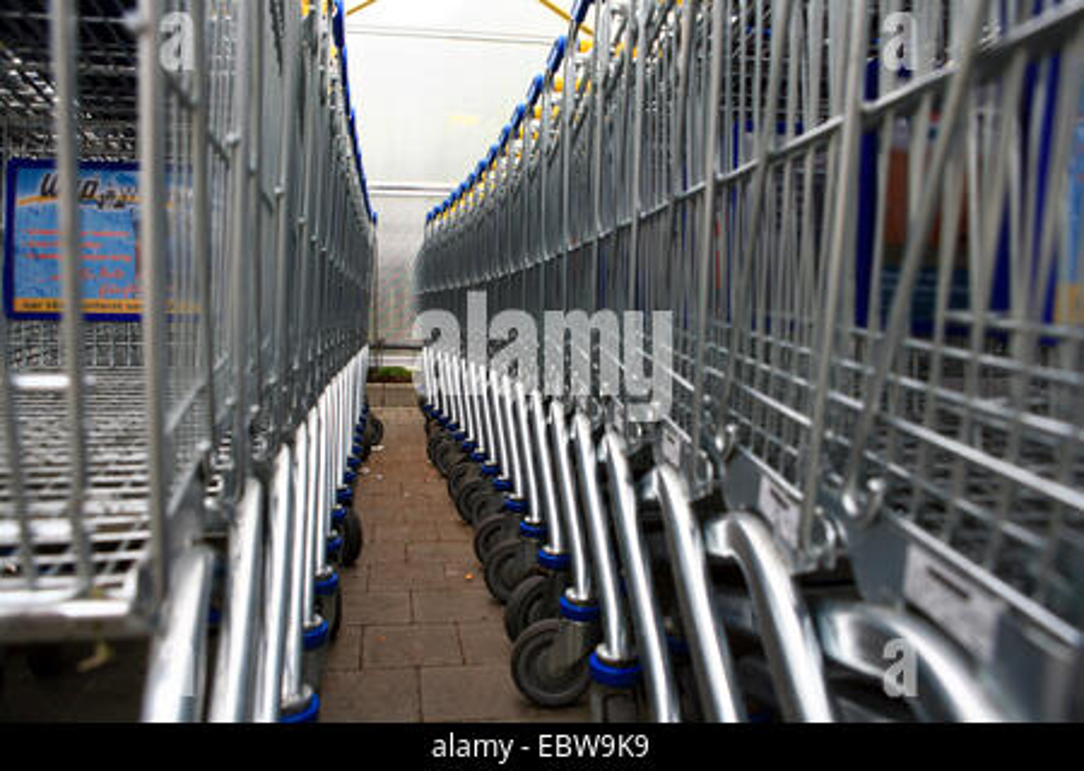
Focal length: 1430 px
For the point at 220,196 and the point at 10,625, how much farther from the camera is the first, in metres? A rough figure will do. Tell me briefly.
Answer:
0.3 m.
For the paving brick at 470,695 and the point at 776,145, how much farther from the camera is the first, in metres? A rough figure will do. Tell me briefly.
Answer:
0.5 m.
For the trolley wheel at 540,673 and the point at 1070,601, how much farther from the camera is the first, in metres? A rough figure will do. Tell me briefly.
Answer:
0.8 m.
